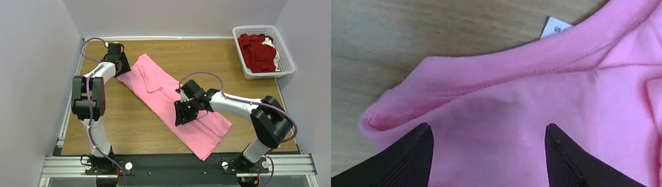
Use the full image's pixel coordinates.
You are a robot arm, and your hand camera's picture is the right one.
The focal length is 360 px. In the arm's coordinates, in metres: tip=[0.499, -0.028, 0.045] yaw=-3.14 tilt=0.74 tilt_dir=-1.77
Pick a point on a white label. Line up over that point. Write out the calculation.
White label: at (554, 26)
Where the gripper would land: (480, 119)
Error right in the image ~ 0.036 m
Error up in the image ~ 0.042 m
Image right, in the arm's axes = (cos(yaw), sin(yaw)) = (cos(-3.14), sin(-3.14)) = (-1.000, -0.002)
Image up, in the arm's axes = (-sin(yaw), cos(yaw)) = (0.002, -1.000)
Move = error right * image right + error up * image up = 0.036 * (-1.000, -0.002) + 0.042 * (0.002, -1.000) = (-0.036, -0.042) m
New position = tip + move = (0.499, -0.028) + (-0.036, -0.042) = (0.463, -0.070) m
Distance to move = sqrt((-0.036)**2 + (-0.042)**2) = 0.055 m
Lined up before the move (within 0.02 m)? 0.055 >= 0.02, so no
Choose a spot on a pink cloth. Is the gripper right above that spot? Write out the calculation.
Pink cloth: at (509, 166)
Where the gripper would land: (480, 119)
Error right in the image ~ 0.014 m
Error up in the image ~ -0.025 m
Image right, in the arm's axes = (cos(yaw), sin(yaw)) = (cos(-3.14), sin(-3.14)) = (-1.000, -0.002)
Image up, in the arm's axes = (-sin(yaw), cos(yaw)) = (0.002, -1.000)
Move = error right * image right + error up * image up = 0.014 * (-1.000, -0.002) + (-0.025) * (0.002, -1.000) = (-0.014, 0.025) m
New position = tip + move = (0.499, -0.028) + (-0.014, 0.025) = (0.485, -0.003) m
Distance to move = sqrt((-0.014)**2 + 0.025**2) = 0.029 m
Lined up (within 0.02 m)? 0.029 >= 0.02, so no
